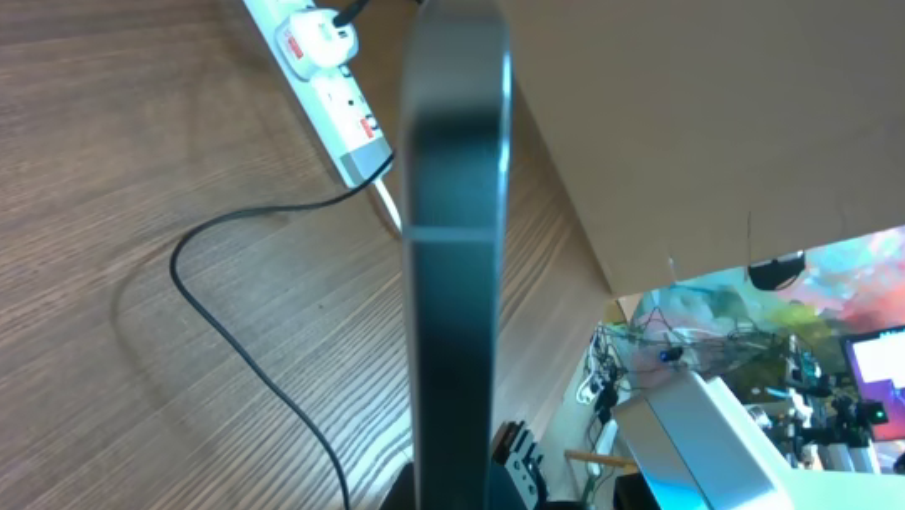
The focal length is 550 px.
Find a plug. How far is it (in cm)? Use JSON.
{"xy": [315, 46], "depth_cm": 45.0}
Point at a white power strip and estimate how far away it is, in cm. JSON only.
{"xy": [330, 96], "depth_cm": 49.0}
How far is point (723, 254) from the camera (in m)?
0.811
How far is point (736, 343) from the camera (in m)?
2.299
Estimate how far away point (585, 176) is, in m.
0.849
